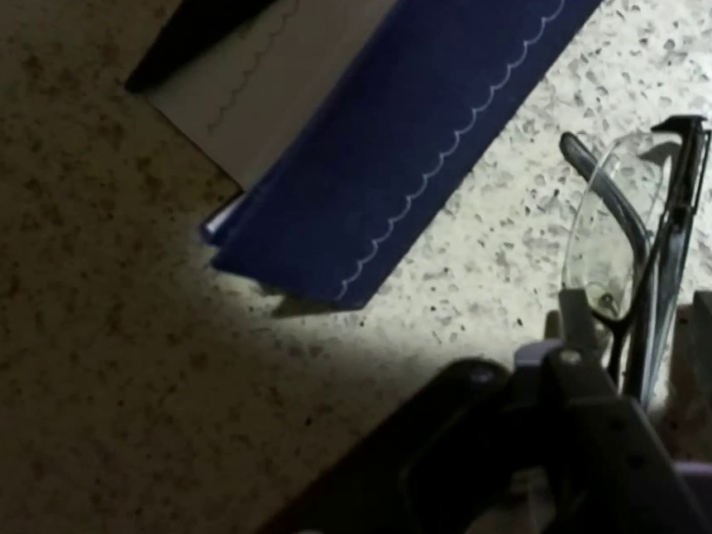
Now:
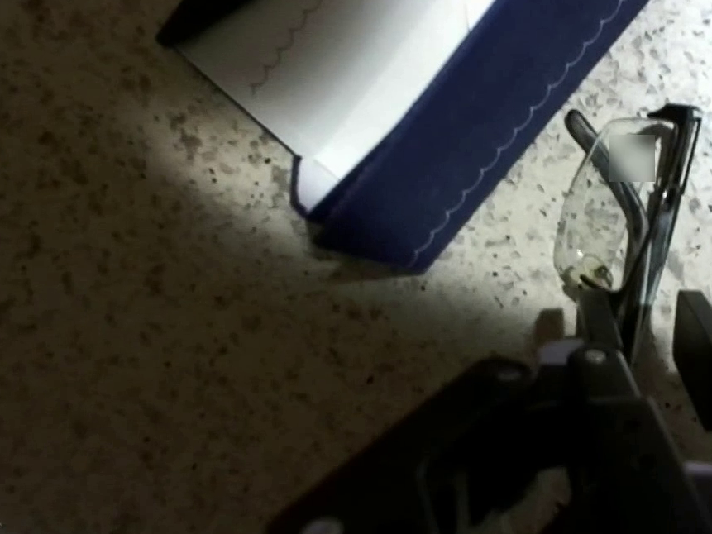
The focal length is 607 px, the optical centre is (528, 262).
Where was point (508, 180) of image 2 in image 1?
[447, 211]
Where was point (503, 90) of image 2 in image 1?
[413, 111]
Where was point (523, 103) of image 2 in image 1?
[445, 127]
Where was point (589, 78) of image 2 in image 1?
[525, 104]
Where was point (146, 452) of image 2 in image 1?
[96, 494]
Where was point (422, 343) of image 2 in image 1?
[361, 382]
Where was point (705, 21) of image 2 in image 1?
[642, 41]
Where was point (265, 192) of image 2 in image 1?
hidden
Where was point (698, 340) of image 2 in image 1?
on the gripper
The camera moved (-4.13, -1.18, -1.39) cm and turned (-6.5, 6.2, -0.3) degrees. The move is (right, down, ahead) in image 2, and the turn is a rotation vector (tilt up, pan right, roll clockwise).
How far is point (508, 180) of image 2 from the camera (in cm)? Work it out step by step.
In image 1: (447, 211)
Lens distortion: small
With the camera's turn undone = (447, 211) rotated by (6.5, -6.2, 0.3) degrees = (377, 138)
Shift in x = 377 − 508 = -131 px
Pixels from centre = 377 − 528 = -151 px
Depth = (focal length × move right − pixels from centre × move ahead) ÷ shift = (607 × (-4.13) − (-151) × (-1.39)) ÷ (-131) = (-2506.91 − 209.89) ÷ (-131) = -2716.8 ÷ (-131) = 20.7 cm
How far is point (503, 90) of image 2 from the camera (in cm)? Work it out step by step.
In image 1: (413, 111)
Lens distortion: small
With the camera's turn undone = (413, 111) rotated by (6.5, -6.2, 0.3) degrees = (339, 29)
Shift in x = 339 − 503 = -164 px
Pixels from centre = 339 − 528 = -189 px
Depth = (focal length × move right − pixels from centre × move ahead) ÷ shift = (607 × (-4.13) − (-189) × (-1.39)) ÷ (-164) = (-2506.91 − 262.71) ÷ (-164) = -2769.62 ÷ (-164) = 16.9 cm
